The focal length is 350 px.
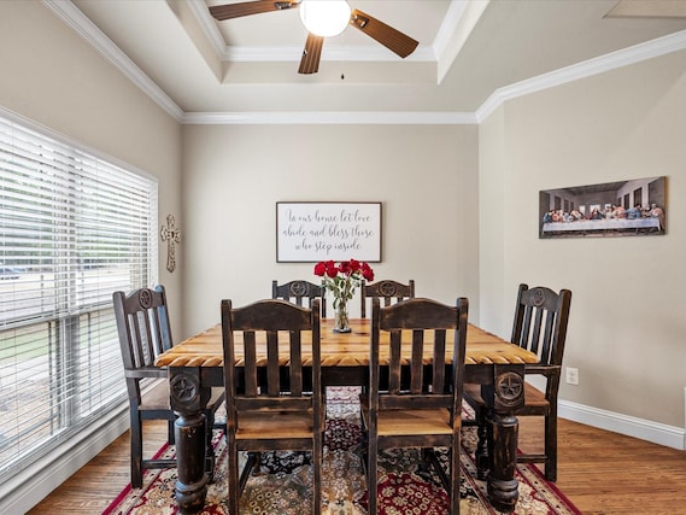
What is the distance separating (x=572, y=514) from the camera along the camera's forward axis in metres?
1.73

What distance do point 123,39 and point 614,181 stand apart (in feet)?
11.8

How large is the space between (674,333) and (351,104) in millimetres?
3093

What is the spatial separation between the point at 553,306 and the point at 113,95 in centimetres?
322

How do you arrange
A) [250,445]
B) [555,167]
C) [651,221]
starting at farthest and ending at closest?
[555,167], [651,221], [250,445]

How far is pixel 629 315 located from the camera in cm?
254

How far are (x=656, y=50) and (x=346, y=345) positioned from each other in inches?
114

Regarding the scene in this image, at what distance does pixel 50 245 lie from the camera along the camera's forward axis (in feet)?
6.38

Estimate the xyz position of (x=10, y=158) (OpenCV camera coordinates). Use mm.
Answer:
(-1631, -485, 1687)

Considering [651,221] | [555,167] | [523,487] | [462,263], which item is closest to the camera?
[523,487]

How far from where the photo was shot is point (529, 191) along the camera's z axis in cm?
299

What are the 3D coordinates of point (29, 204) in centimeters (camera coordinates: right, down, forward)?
(-164, -28, 180)

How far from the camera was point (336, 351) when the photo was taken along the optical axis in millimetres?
1771

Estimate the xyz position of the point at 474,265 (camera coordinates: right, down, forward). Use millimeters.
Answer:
(1363, 87, 3616)

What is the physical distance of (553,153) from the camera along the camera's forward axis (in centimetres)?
286

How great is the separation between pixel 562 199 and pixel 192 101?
133 inches

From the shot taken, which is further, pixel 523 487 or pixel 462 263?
pixel 462 263

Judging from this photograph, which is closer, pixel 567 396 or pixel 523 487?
pixel 523 487

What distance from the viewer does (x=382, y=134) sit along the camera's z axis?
359 cm

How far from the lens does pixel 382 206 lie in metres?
3.60

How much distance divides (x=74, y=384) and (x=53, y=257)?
0.79 metres

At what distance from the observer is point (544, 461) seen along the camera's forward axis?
1.92 meters

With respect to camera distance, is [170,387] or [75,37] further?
[75,37]
